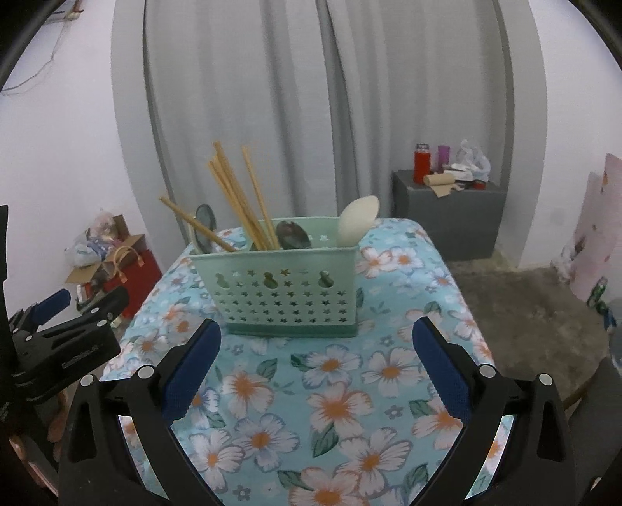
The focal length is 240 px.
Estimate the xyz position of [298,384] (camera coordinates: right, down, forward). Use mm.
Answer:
(-20, 140, 237)

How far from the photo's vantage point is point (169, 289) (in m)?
0.39

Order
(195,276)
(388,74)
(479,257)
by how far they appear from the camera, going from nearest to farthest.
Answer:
(195,276)
(388,74)
(479,257)

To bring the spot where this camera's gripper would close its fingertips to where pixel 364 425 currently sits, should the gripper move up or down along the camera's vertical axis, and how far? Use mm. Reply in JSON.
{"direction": "down", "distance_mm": 131}

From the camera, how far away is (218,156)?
23.1cm

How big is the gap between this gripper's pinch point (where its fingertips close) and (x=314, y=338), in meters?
0.17

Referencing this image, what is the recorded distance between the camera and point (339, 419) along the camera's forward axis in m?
0.20

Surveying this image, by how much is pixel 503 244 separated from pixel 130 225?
87.85 inches

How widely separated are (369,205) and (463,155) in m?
1.21

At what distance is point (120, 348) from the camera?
0.28 meters

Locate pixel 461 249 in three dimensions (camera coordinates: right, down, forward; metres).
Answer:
(0.769, -0.038, 1.107)

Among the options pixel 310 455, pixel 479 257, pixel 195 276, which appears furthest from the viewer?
pixel 479 257

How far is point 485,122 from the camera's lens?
936 mm

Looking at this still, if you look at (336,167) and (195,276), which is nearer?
(195,276)

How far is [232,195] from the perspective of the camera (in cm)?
23.7

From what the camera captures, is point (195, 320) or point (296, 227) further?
point (195, 320)

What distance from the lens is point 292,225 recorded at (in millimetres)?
225

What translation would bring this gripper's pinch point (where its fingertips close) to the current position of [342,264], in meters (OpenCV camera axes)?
(0.022, -0.029, 0.093)

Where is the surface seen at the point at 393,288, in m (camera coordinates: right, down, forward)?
(0.110, 0.045, 0.333)

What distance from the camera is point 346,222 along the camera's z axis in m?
0.22

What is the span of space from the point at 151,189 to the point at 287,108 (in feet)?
2.80

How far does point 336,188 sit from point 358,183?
0.380 ft

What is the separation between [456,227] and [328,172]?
690mm

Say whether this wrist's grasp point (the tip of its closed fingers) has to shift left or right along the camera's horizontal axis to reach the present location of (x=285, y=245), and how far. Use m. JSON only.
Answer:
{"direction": "left", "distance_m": 0.032}

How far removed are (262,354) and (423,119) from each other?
4.106 ft

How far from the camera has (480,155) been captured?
3.218ft

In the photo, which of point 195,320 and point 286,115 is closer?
point 195,320
